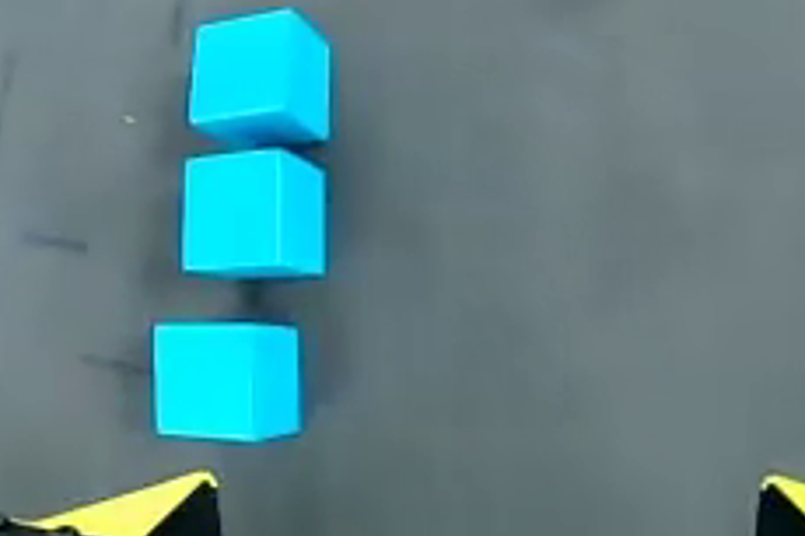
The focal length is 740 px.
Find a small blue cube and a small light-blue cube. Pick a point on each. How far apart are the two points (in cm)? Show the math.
Small blue cube: at (253, 222), depth ≈ 18.0 cm
Small light-blue cube: at (260, 64), depth ≈ 18.8 cm
Gap in the image plane ≈ 4.2 cm
Depth gap = 18.8 - 18.0 = 0.8 cm
Total distance = sqrt(gap in the image plane^2 + depth gap^2) = sqrt(4.2^2 + 0.8^2) = 4.3 cm
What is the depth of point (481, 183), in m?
0.202
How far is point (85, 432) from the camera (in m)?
0.213
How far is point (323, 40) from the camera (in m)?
0.218
